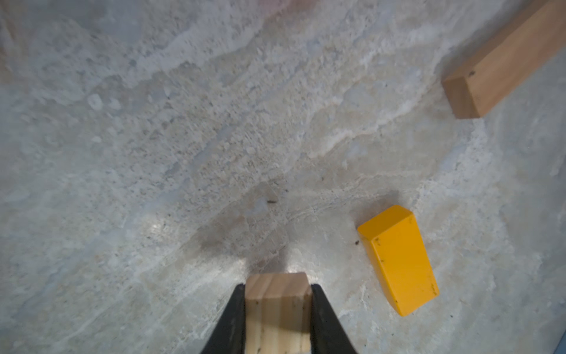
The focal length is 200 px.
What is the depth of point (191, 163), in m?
0.097
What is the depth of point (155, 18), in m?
0.083
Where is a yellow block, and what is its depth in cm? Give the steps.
Position in the image: (398, 260)
Endpoints: (381, 212), (420, 305)
Size in the image = √((420 - 381)² + (305 - 212)²) = 101 px
Real size ≈ 6.2 cm
Distance from the camera = focal length × real size / size in the image = 200 × 6.2 / 101 = 12.3 cm
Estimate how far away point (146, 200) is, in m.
0.098
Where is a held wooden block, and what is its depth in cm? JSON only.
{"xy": [276, 306], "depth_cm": 7.9}
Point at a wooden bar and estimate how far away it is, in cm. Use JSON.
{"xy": [505, 62], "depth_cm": 9.8}
